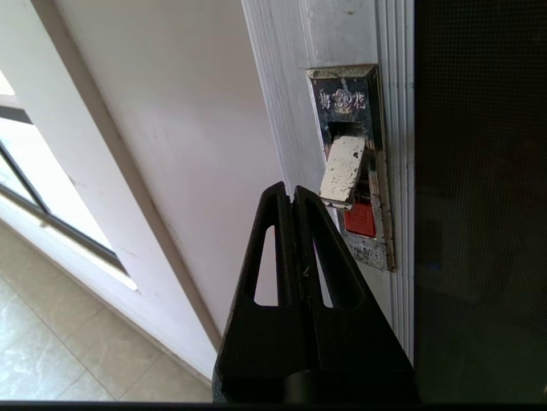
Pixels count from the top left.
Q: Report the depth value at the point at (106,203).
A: 3.4 ft.
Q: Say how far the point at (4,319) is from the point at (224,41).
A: 8.3 ft.
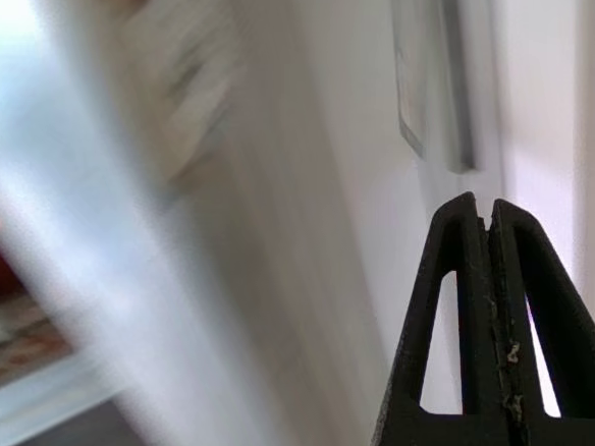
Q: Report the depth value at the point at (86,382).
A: 2.4 ft.
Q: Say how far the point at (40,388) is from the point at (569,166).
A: 1.9 ft.
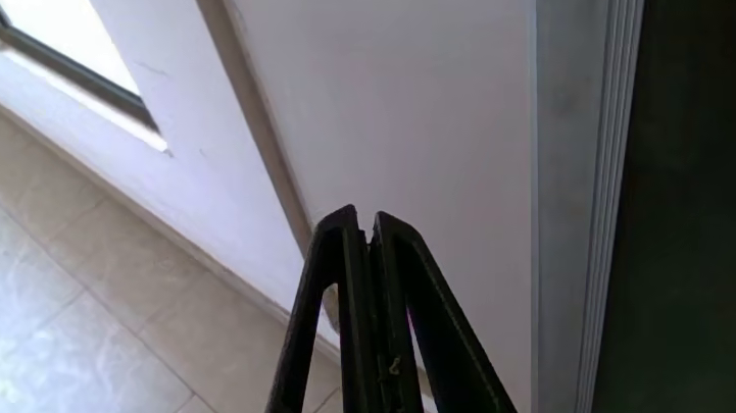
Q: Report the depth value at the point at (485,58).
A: 2.2 ft.
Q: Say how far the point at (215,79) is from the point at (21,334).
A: 4.3 ft.
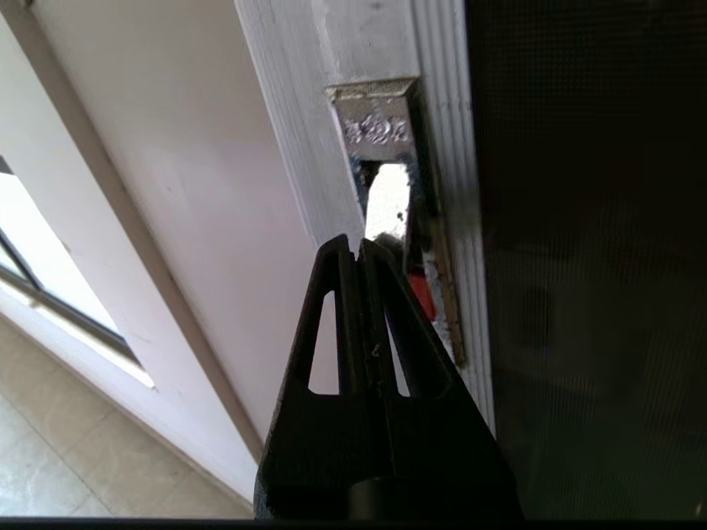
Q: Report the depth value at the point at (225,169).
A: 1.8 ft.
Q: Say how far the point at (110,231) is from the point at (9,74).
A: 0.9 ft.
